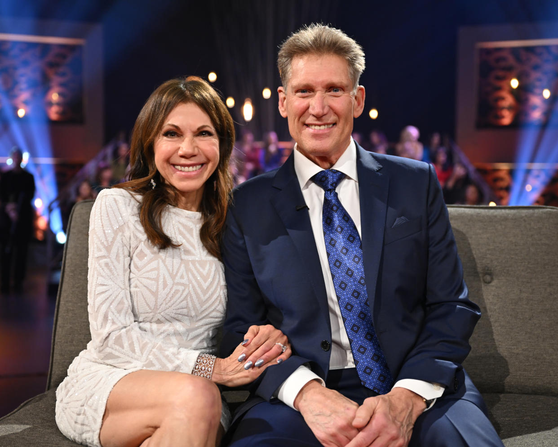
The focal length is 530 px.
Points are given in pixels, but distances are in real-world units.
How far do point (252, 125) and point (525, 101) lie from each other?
3.79 m

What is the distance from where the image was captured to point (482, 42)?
727cm

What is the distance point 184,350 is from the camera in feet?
5.17

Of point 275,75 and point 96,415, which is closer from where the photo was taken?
point 96,415

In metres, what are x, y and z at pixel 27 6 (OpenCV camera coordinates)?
(-3.33, -2.86, 7.03)

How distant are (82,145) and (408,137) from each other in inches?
179

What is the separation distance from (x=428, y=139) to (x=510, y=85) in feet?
4.11

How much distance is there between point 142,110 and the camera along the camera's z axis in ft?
5.91

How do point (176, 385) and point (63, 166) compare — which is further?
point (63, 166)

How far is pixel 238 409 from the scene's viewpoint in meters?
1.61

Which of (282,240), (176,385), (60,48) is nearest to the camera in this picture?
(176,385)

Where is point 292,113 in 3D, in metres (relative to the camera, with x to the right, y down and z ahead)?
(0.04, -0.35, 1.69)

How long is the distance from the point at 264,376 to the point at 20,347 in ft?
11.0

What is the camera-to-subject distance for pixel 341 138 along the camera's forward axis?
1690 mm

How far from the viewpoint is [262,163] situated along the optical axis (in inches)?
293

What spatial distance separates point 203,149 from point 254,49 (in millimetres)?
6428

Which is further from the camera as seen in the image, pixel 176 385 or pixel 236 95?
pixel 236 95

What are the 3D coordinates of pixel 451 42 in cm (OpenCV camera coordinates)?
(242, -253, 745)

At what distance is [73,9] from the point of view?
283 inches

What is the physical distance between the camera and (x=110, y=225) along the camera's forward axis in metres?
1.62

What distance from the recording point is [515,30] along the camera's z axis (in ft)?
23.5

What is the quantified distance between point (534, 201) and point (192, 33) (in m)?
5.29

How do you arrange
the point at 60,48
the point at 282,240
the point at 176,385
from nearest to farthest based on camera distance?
the point at 176,385 < the point at 282,240 < the point at 60,48
